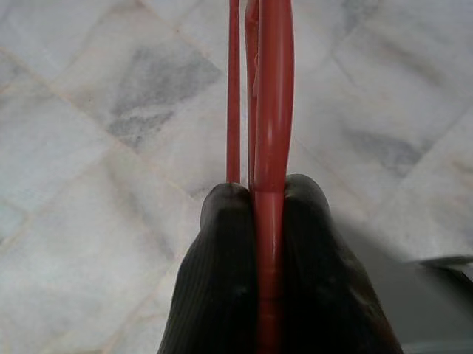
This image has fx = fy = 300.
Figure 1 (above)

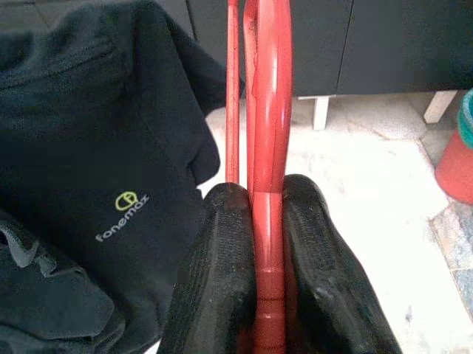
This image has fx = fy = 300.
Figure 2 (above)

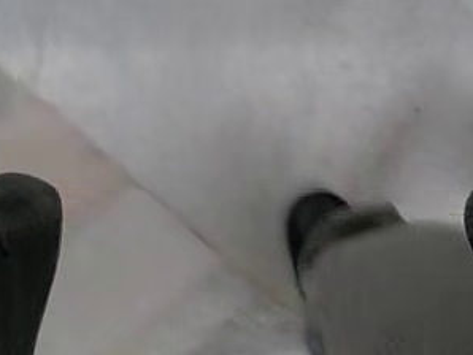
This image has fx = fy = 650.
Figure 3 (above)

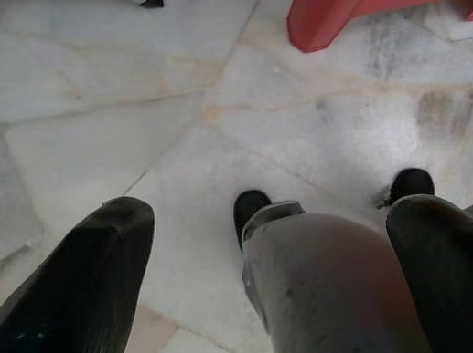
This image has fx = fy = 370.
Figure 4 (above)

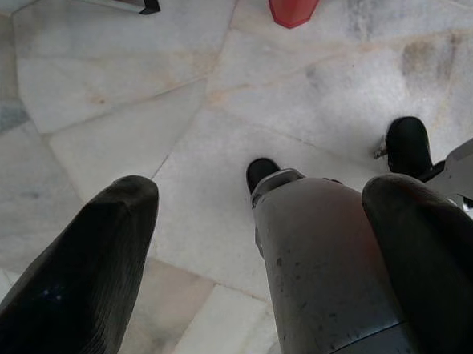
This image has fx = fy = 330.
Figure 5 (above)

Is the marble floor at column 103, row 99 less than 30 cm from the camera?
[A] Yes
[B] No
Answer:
B
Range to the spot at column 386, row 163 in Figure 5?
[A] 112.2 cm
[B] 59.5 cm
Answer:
B
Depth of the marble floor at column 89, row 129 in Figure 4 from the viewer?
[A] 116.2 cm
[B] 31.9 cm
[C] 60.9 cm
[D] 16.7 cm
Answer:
C
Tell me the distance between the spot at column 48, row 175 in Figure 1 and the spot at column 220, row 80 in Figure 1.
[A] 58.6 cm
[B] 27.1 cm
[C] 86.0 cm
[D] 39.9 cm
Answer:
D
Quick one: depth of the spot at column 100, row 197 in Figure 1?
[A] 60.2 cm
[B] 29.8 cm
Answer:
A
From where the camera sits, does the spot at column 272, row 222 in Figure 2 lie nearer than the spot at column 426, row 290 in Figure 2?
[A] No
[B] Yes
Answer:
B
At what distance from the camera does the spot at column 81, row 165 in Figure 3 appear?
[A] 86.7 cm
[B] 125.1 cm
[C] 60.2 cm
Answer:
C
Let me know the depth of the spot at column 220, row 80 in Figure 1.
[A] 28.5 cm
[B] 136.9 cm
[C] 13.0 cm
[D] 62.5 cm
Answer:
D
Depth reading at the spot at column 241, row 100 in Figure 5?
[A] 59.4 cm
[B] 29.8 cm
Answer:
A
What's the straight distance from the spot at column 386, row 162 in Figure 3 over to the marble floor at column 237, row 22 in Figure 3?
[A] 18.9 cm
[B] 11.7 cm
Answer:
A
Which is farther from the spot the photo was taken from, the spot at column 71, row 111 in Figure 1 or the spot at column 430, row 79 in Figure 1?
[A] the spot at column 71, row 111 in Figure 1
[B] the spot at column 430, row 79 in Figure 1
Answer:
B
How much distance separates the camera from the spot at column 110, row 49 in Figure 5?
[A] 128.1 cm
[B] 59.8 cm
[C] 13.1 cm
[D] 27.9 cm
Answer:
B
